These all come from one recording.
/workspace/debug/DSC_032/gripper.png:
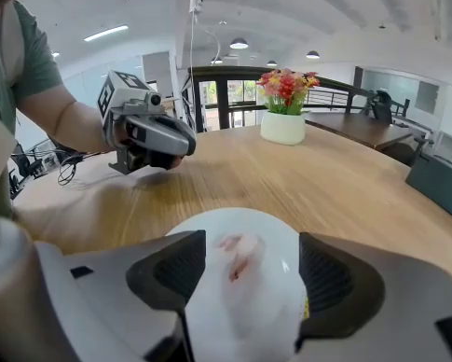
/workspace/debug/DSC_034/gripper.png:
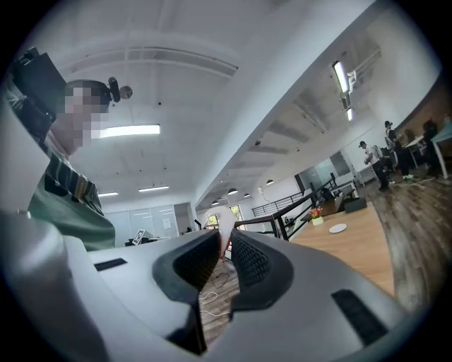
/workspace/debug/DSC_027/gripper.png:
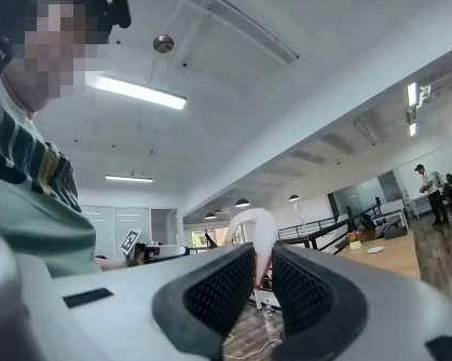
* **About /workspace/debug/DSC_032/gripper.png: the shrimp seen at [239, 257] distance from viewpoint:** 12.2 cm
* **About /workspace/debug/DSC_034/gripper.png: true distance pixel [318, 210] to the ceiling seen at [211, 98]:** 286.1 cm
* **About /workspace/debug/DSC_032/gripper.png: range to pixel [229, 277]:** 10.9 cm
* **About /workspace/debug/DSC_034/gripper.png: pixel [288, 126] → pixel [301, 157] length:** 333.3 cm
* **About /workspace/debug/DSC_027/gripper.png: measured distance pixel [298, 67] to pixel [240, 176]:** 203.6 cm
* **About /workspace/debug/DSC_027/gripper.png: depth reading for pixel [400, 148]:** 396.3 cm
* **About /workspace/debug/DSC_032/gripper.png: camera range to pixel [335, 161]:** 25.0 cm
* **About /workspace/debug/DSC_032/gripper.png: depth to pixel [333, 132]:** 50.5 cm
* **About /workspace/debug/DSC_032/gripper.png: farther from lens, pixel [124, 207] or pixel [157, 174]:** pixel [157, 174]
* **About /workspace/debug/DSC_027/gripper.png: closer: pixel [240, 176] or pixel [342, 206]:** pixel [240, 176]
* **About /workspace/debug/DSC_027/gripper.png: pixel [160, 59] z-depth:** 212.4 cm
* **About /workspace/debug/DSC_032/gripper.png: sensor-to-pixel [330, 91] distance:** 412.7 cm
